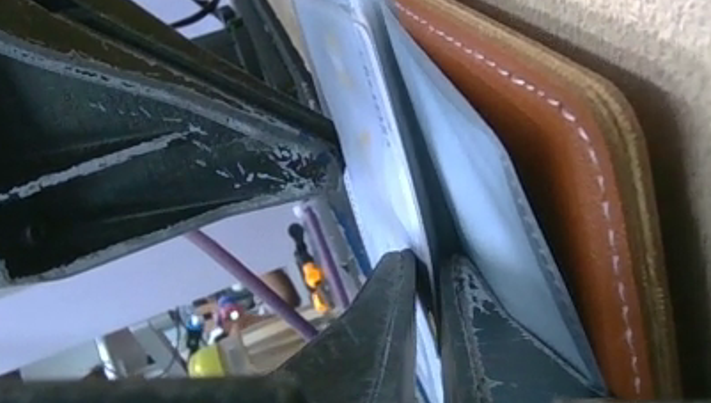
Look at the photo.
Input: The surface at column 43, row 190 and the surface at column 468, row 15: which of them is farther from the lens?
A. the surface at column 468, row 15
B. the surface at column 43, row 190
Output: B. the surface at column 43, row 190
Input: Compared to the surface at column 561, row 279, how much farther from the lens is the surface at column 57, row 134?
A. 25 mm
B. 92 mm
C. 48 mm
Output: B. 92 mm
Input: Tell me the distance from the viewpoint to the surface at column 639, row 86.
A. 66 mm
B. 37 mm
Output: A. 66 mm
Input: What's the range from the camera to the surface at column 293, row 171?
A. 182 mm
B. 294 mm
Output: A. 182 mm
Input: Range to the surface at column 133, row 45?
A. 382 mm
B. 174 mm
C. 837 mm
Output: B. 174 mm
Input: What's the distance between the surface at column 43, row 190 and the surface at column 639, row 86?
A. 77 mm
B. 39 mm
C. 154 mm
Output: C. 154 mm
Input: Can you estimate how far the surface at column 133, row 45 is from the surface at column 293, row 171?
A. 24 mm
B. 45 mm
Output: B. 45 mm
